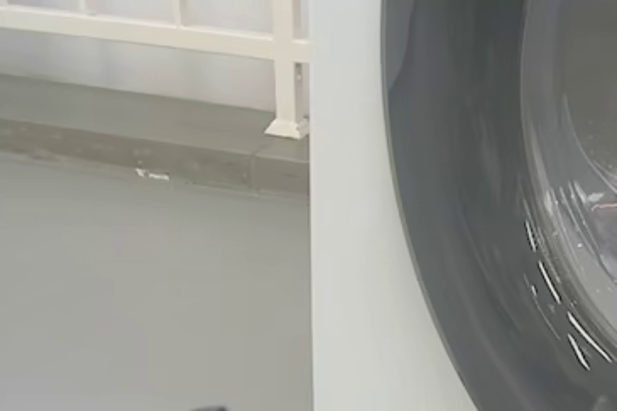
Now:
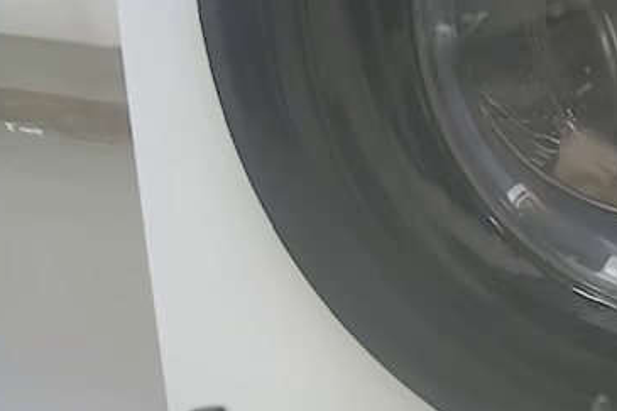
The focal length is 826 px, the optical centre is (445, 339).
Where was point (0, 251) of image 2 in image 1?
[137, 277]
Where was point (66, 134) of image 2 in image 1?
[190, 180]
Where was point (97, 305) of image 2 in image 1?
[223, 324]
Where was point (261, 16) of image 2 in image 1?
[425, 66]
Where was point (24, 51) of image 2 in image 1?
[151, 106]
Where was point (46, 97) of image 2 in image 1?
[172, 146]
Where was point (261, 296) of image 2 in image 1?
[400, 294]
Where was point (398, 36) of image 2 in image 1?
[527, 83]
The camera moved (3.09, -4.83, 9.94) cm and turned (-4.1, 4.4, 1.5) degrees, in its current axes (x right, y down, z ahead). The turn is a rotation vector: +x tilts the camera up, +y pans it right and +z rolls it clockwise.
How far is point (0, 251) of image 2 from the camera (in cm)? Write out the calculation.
In image 1: (137, 277)
Lens distortion: too large to triangulate
Depth: about 104.9 cm
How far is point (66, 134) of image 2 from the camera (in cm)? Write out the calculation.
In image 1: (190, 180)
Lens distortion: small
With the camera's turn undone = (190, 180) rotated by (4.1, -4.4, -1.5) degrees = (109, 120)
Parallax in x = 109 - 66 = 43 px
Pixels from centre = 109 - 445 = -336 px
Depth = (focal length * move right - pixels from centre * move ahead) / parallax = (826 * 3.09 - (-336) * 9.94) / 43 = (2552.34 - (-3339.84)) / 43 = 5892.18 / 43 = 137.0 cm
